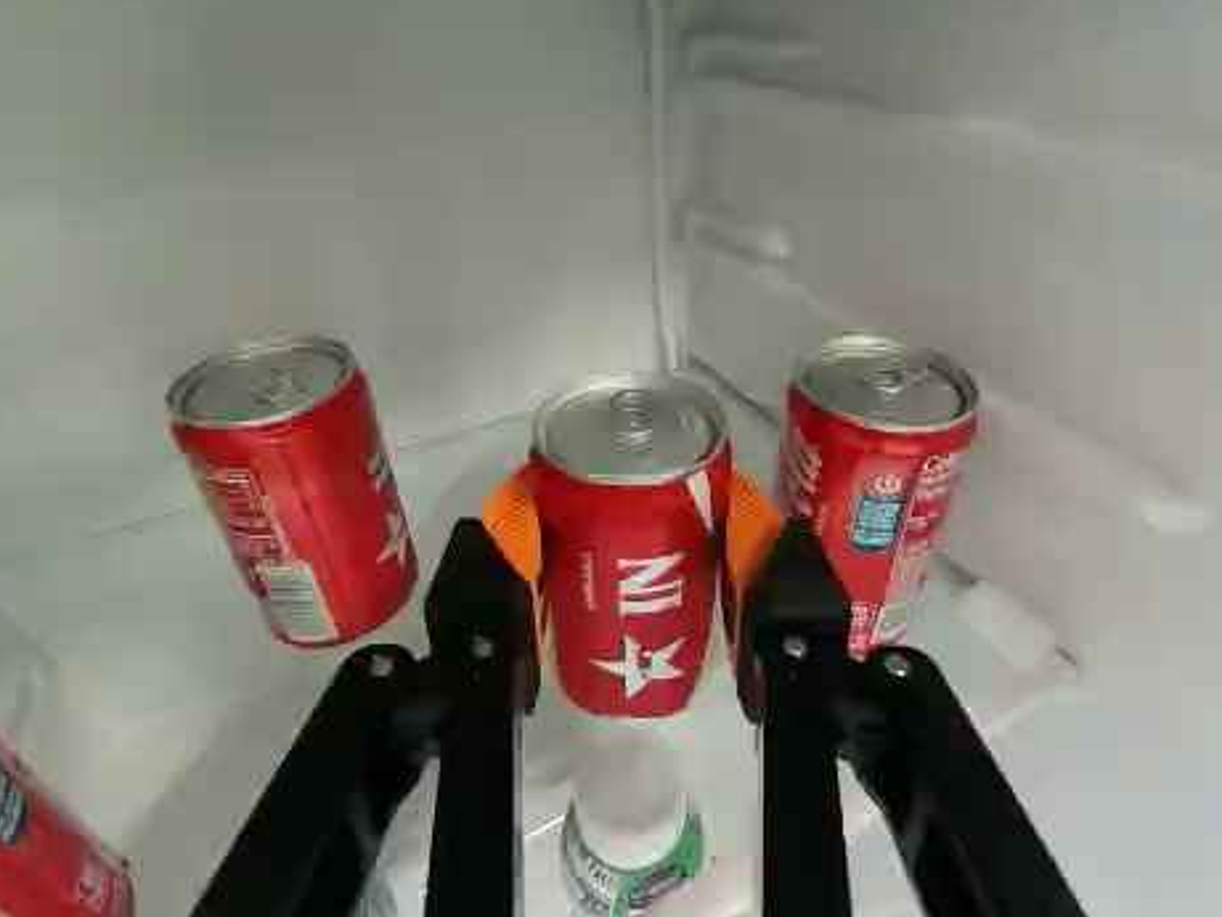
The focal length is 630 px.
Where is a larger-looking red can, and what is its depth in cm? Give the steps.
Location: (878, 409)
Edges: (781, 465), (942, 519)
Size in the image = sqrt((942 - 781)**2 + (519 - 465)**2) = 170 px
Real size ~ 5.1 cm
Depth = focal length * real size / size in the image = 630 * 5.1 / 170 = 18.9 cm
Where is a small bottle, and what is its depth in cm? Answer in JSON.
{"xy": [629, 830], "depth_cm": 21.3}
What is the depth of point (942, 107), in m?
0.21
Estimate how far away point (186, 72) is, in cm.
25.6
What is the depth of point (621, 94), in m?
0.34
